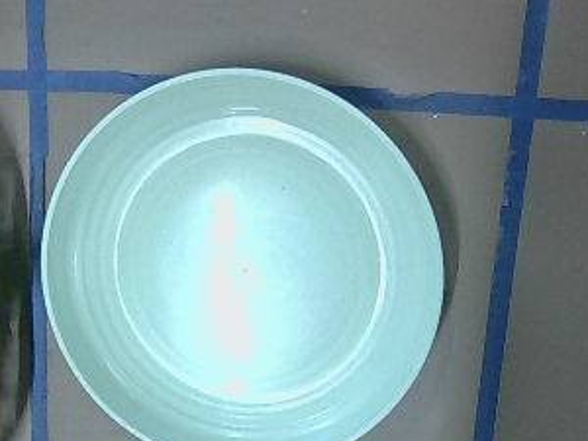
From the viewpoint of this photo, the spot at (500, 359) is eighteen inches away.
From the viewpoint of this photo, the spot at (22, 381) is nineteen inches away.
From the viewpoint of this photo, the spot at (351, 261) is eighteen inches away.
